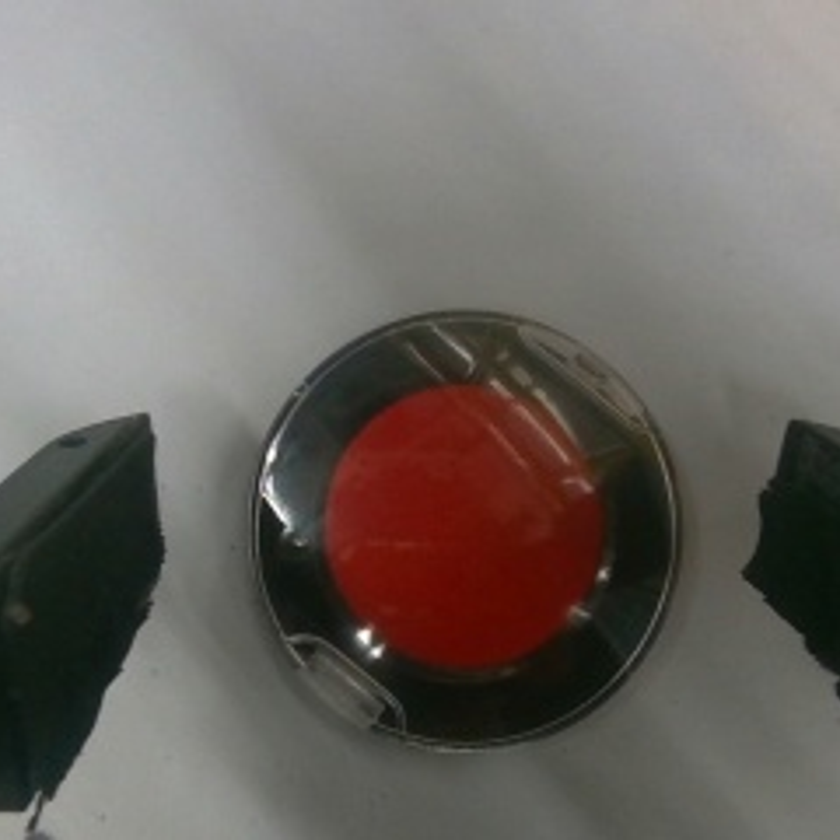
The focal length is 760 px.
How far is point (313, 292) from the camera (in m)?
0.116
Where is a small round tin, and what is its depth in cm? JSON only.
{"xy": [467, 526], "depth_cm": 10.7}
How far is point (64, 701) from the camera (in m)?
0.069
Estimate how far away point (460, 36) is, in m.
0.122
